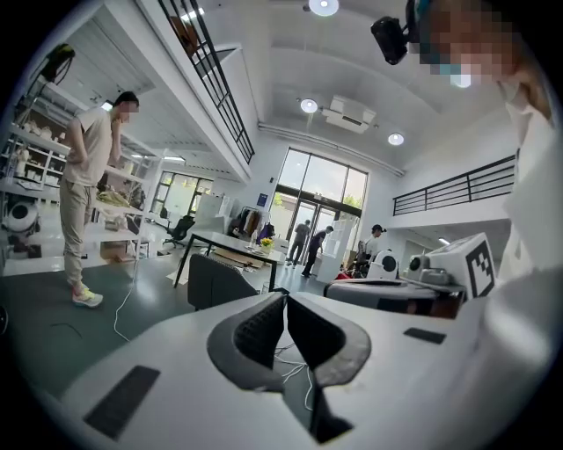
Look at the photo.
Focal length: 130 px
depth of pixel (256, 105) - 3.591 m
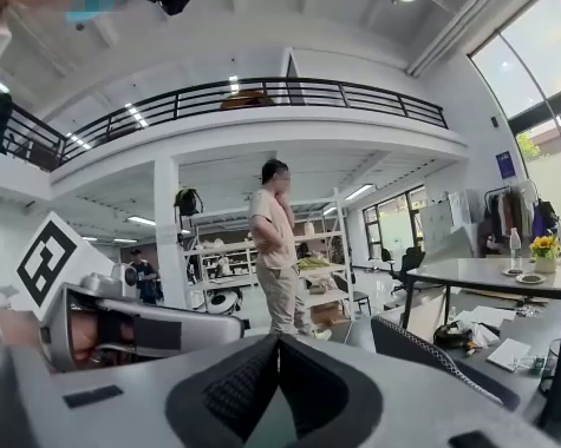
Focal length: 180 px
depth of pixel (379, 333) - 0.416 m
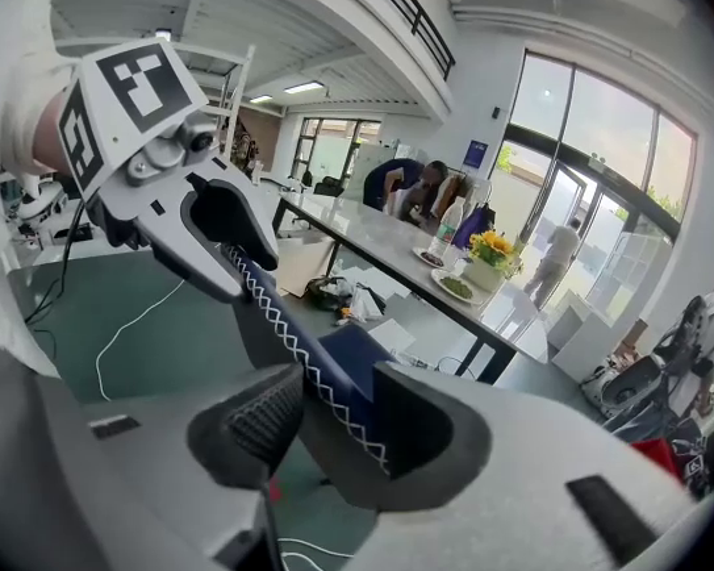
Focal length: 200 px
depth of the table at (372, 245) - 0.606 m
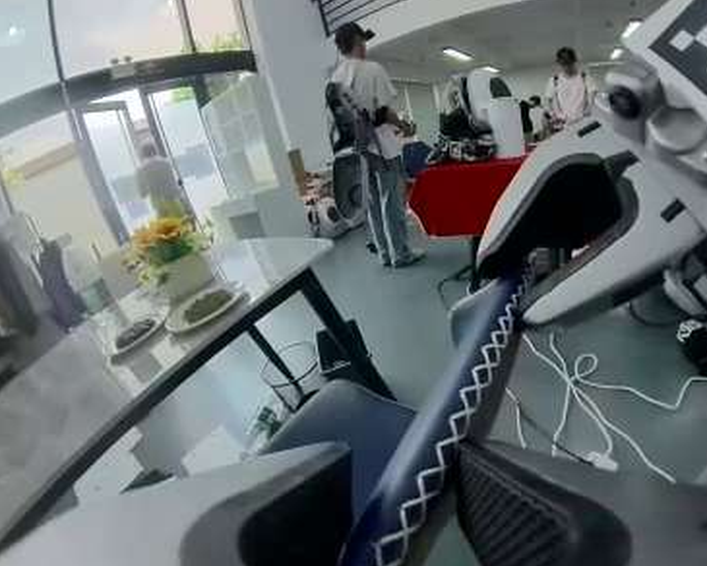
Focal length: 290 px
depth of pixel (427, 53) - 4.637 m
